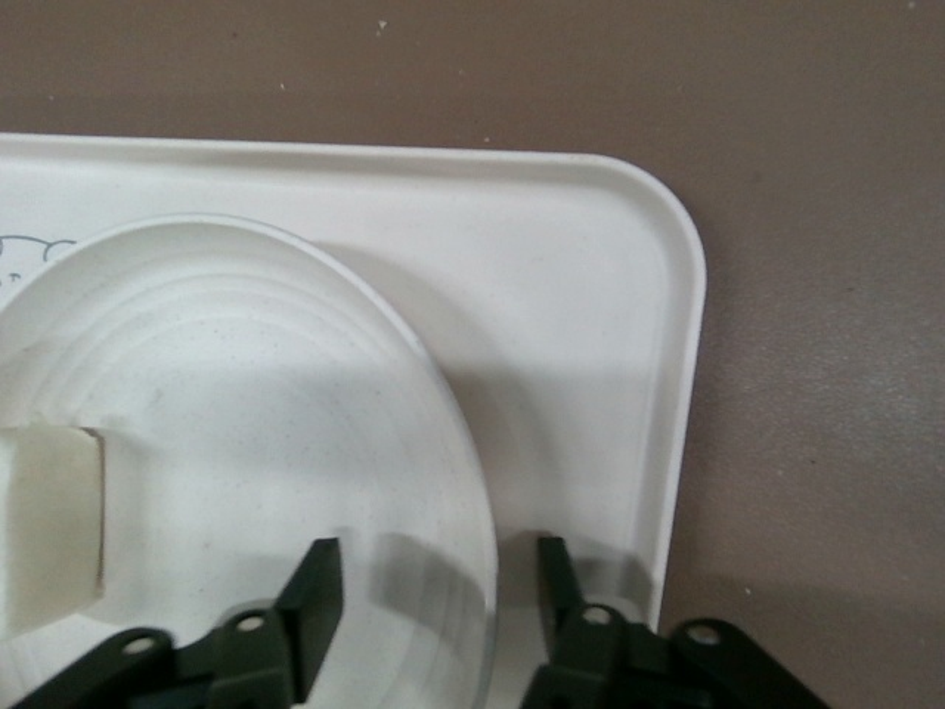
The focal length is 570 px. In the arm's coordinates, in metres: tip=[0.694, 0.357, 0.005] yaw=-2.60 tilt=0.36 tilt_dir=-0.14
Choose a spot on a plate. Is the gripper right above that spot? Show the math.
Plate: pixel (270, 412)
Where the gripper would land: (438, 564)
Offset right in the picture ≈ -0.055 m
Offset up in the picture ≈ 0.045 m
Picture right, in the arm's axes = (cos(yaw), sin(yaw)) = (cos(-2.60), sin(-2.60)) = (-0.857, -0.516)
Picture up, in the arm's axes = (-sin(yaw), cos(yaw)) = (0.516, -0.857)
Move = offset right × picture right + offset up × picture up = -0.055 × (-0.857, -0.516) + 0.045 × (0.516, -0.857) = (0.070, -0.010) m
Goal = tip + move = (0.694, 0.357) + (0.070, -0.010) = (0.764, 0.347) m
Distance to move = √(0.070² + (-0.010)²) = 0.071 m
Lined up (within 0.02 m)? 0.071 ≥ 0.02, so no
